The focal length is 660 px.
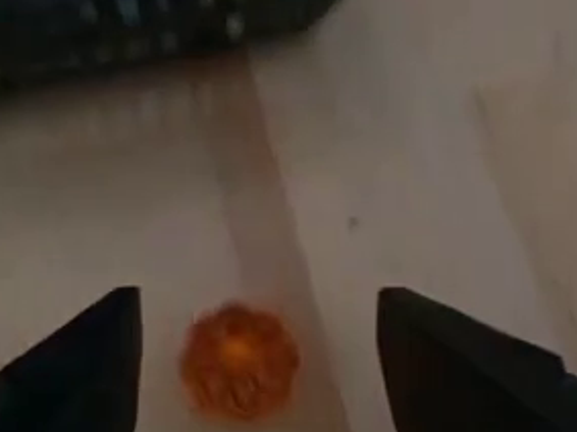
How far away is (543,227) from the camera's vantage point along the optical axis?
0.153m

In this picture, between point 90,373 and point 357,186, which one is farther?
point 357,186

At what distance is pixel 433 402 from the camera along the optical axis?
0.089m

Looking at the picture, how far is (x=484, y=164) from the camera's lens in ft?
0.511

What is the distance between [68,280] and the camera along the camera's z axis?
13.9cm

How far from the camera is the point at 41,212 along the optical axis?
0.142m

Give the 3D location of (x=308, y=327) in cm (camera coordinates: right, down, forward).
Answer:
(0.4, 2.3, 14.1)

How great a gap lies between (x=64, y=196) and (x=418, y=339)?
8.8 centimetres

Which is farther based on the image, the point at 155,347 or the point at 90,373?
the point at 155,347

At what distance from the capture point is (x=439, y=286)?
0.147 meters

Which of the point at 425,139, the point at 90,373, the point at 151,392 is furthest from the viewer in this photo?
the point at 425,139

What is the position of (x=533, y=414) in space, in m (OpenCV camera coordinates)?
(0.024, 0.020, 0.069)

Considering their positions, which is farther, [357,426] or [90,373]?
[357,426]

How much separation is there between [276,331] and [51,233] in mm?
53

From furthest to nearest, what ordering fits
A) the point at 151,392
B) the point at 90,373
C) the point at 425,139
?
the point at 425,139 → the point at 151,392 → the point at 90,373

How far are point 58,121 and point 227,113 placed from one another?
3.9 cm

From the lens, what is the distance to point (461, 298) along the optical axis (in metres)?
0.147

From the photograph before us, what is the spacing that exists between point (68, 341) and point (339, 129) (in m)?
0.091

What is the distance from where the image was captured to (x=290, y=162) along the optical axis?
0.151 meters

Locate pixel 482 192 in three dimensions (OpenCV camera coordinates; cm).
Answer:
(4.3, -0.5, 15.4)

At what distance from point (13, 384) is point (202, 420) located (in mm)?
71

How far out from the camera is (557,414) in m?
0.069
